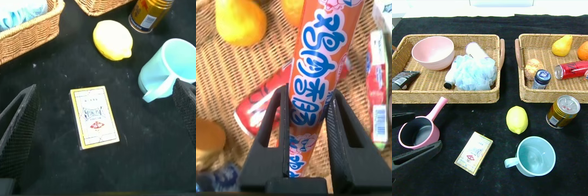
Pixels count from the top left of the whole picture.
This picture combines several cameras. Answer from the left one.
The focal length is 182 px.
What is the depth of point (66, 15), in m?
0.382
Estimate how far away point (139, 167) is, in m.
0.291
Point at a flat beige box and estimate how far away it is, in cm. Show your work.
Position in the image: (94, 116)
Edge pixels: (89, 88), (100, 146)
Span in the image = sqrt((100 - 89)^2 + (146 - 88)^2) = 59 px
Physical span ≈ 9.6 cm
Depth = focal length * physical span / span in the image = 182 * 9.6 / 59 = 29.6 cm
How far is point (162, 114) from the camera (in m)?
0.346
